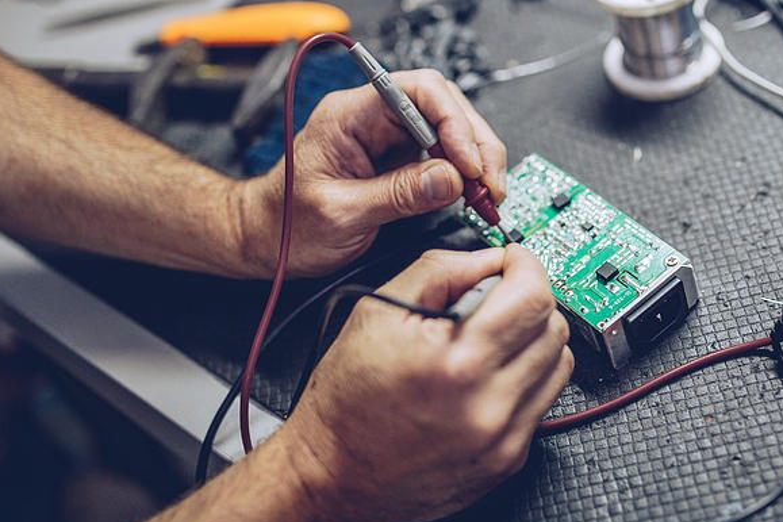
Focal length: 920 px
[request] In the actual world, the point at column 394, row 411 is how far from the point at column 724, row 284? No need to be exact.
[reply] 7 inches
[request] Depth reading at the electronic component at column 594, row 260? No need to be exact.
[reply] 17 inches
[request] Of the point at column 501, row 27 and the point at column 724, row 284, which sits deeper in the scene?
[reply] the point at column 501, row 27
[request] Which has the lower depth value, the point at column 141, row 203 or the point at column 394, row 411?
[reply] the point at column 394, row 411
[request] Roughly how far is the point at column 501, row 27 from the electronic component at column 594, row 260 in the actual scene? No need to be exact.
[reply] 9 inches
